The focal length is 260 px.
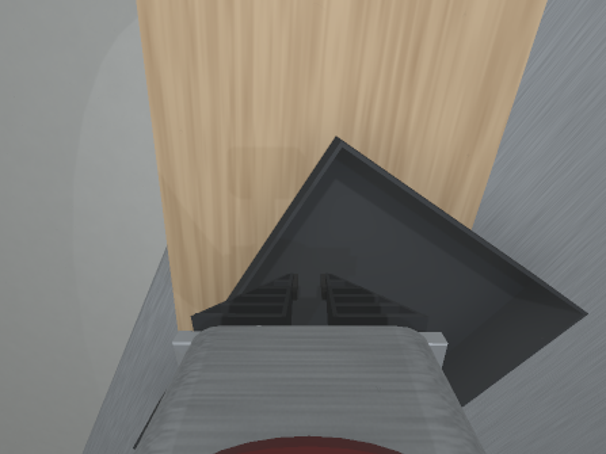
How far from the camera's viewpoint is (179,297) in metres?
0.226

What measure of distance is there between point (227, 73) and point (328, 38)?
0.211 ft

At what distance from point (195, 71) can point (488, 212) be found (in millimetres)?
218

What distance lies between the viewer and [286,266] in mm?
204

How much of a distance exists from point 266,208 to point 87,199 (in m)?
1.121

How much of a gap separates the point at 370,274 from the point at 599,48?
0.633 feet

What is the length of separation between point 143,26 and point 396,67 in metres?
0.151

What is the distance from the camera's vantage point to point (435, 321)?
0.218 metres

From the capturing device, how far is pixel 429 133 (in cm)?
16.2

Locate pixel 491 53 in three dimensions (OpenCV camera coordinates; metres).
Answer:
(0.109, -0.101, 0.143)

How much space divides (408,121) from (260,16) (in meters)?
0.107

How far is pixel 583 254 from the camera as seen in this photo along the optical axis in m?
0.191

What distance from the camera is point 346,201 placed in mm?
180

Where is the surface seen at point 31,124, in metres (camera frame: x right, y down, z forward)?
(-0.925, -0.354, 0.882)

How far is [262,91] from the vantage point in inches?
6.21

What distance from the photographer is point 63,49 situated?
2.577ft

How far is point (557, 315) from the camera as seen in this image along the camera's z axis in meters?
0.173

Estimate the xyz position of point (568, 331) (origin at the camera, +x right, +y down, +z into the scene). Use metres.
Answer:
(0.226, 0.088, 0.220)
